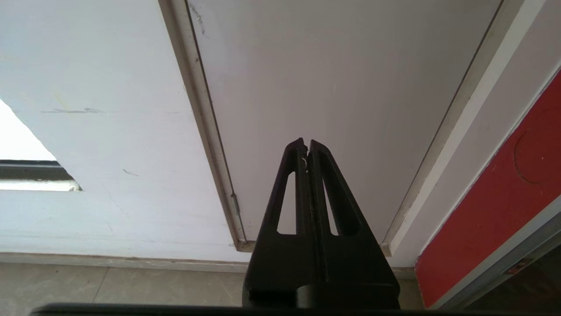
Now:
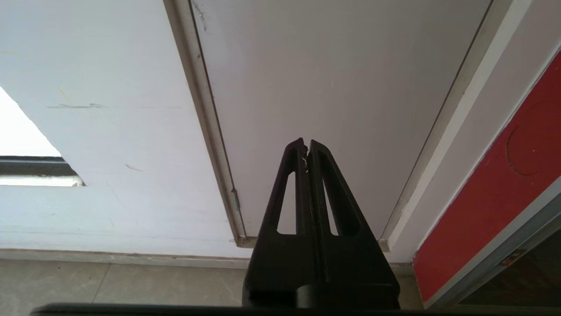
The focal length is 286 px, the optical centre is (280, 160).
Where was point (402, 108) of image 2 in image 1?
[406, 112]
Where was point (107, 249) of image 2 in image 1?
[105, 253]
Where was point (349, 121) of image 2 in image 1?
[351, 126]
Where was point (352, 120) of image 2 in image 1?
[354, 124]
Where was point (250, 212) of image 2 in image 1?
[249, 217]
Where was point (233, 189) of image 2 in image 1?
[232, 194]
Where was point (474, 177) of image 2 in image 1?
[479, 183]
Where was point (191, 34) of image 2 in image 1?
[189, 37]
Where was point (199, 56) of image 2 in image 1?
[197, 60]
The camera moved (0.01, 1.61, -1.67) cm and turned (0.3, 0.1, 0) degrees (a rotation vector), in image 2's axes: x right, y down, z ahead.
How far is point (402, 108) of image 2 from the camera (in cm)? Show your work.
Match in image 1: (406, 112)
Lens distortion: small
Corrected for the turn = (406, 112) rotated by (-0.3, -0.1, 0) degrees = (405, 114)
Disparity in y = 114 - 108 = 6 px, too small to triangulate
Depth ≈ 62.6 cm
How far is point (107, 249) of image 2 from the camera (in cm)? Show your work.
Match in image 1: (105, 253)
Lens distortion: small
Corrected for the turn = (105, 253) rotated by (-0.3, -0.1, 0) degrees = (104, 255)
Disparity in y = 255 - 249 = 6 px, too small to triangulate
Depth ≈ 115.8 cm
